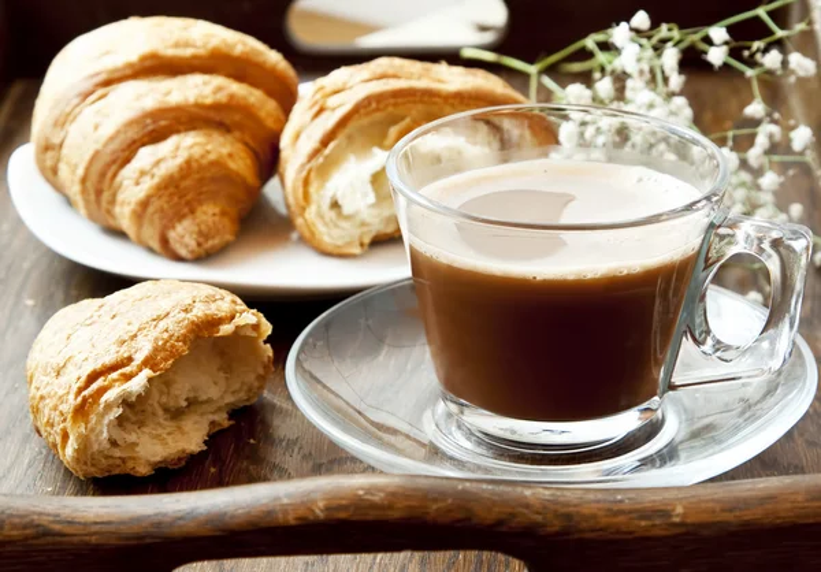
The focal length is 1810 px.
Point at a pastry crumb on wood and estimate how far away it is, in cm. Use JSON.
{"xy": [144, 374], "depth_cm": 46.3}
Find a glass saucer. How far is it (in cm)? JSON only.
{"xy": [420, 433], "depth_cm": 47.0}
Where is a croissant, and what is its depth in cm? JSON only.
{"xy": [163, 129], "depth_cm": 59.4}
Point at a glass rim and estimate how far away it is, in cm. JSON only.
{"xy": [560, 226], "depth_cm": 42.8}
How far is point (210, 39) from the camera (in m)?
0.615
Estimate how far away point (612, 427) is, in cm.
47.1
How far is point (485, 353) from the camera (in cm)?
46.4
